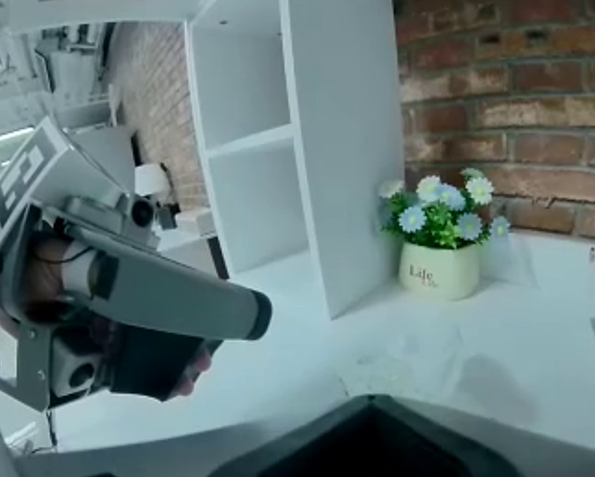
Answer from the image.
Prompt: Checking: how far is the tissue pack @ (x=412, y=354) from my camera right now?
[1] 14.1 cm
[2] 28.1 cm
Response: 2

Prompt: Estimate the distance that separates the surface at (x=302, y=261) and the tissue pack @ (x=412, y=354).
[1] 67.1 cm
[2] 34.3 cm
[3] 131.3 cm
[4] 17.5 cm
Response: 2

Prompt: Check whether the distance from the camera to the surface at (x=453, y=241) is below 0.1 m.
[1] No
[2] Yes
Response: 1

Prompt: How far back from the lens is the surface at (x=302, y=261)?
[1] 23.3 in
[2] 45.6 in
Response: 1

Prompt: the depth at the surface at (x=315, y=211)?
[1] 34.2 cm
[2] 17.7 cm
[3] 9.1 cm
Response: 1

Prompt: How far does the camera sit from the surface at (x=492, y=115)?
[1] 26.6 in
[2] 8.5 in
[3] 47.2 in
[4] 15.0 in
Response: 4

